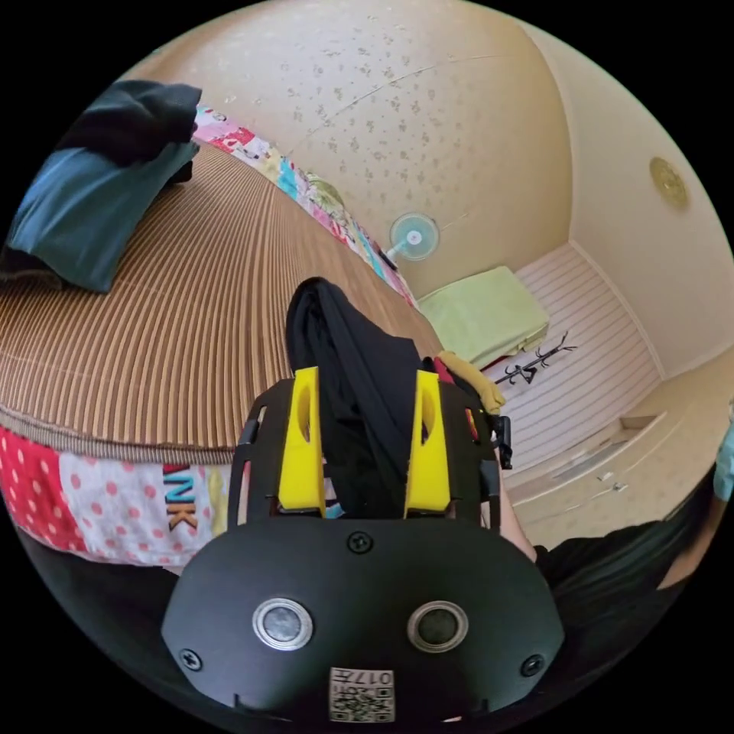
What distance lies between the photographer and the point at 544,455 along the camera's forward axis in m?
2.09

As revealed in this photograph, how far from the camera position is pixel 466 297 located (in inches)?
91.83

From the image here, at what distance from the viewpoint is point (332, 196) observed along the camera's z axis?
1.09 m

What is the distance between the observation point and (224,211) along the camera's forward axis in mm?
308

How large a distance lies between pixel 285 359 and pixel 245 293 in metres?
0.12

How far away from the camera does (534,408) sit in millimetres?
2252

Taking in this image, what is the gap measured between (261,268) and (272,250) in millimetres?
97

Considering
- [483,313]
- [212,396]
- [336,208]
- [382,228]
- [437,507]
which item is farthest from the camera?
[483,313]

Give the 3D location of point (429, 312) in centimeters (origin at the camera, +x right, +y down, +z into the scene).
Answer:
(71.4, -75.0, 246.5)

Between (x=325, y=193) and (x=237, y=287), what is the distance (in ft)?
4.07

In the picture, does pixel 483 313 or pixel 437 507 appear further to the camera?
pixel 483 313

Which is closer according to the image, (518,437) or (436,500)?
(436,500)

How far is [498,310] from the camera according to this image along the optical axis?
219.3 centimetres

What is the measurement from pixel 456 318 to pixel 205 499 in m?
2.59

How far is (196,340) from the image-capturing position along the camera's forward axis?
0.19 m

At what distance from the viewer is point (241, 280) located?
0.945ft

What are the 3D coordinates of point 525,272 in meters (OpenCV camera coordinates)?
(2.215, -1.455, 2.395)

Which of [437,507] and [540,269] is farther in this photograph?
[540,269]

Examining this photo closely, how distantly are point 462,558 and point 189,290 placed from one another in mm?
329

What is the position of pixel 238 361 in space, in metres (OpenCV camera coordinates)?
(-0.156, -0.017, 0.229)

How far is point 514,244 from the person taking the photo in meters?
2.04

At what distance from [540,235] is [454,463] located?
11.324 feet

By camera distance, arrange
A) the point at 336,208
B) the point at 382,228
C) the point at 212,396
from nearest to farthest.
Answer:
the point at 212,396
the point at 336,208
the point at 382,228
